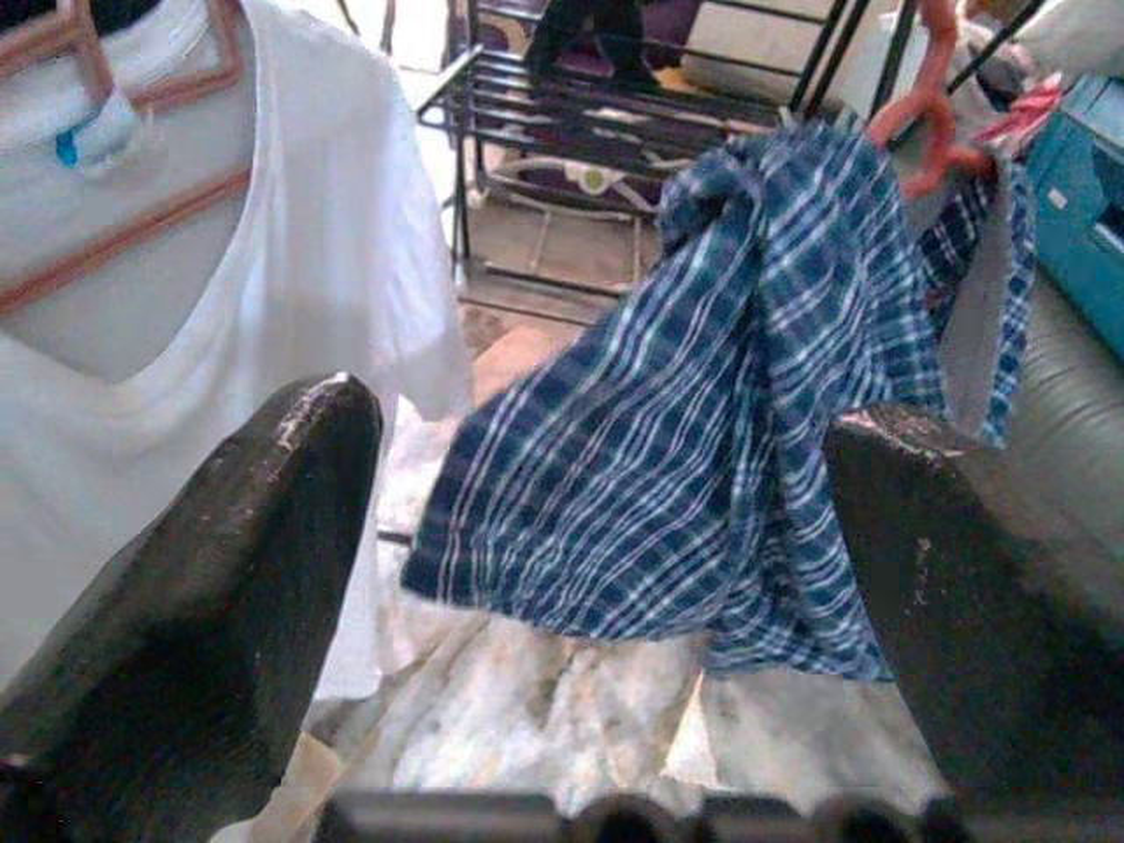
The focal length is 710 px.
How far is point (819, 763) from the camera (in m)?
0.888
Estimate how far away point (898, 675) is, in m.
0.085
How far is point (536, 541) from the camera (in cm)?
23.7
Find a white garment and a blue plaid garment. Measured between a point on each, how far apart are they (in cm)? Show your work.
White garment: at (329, 281), depth ≈ 44.3 cm
Blue plaid garment: at (638, 492), depth ≈ 24.2 cm
Difference in the image plane ≈ 20.4 cm
Depth difference = 44.3 − 24.2 = 20.1 cm
Straight-line distance = √(difference in the image plane² + depth difference²) = √(20.4² + 20.1²) = 28.6 cm
